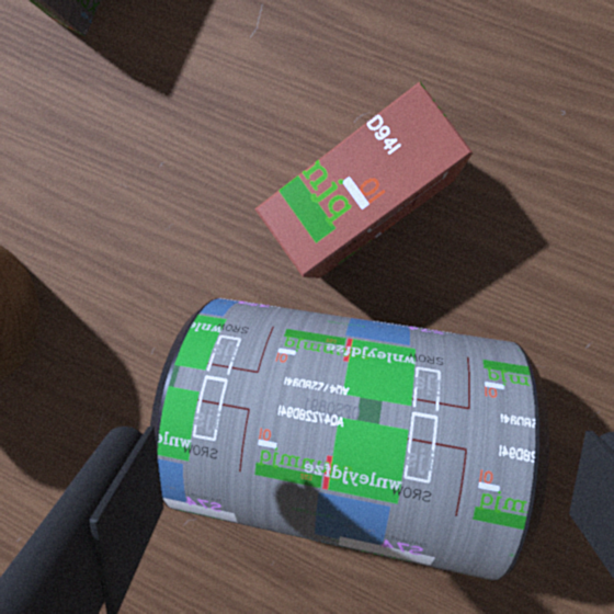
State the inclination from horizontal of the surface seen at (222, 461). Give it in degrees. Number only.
6
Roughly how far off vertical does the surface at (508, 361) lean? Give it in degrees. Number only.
27
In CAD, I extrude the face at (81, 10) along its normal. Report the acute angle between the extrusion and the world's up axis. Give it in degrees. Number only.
90
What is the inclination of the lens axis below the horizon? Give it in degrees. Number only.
81
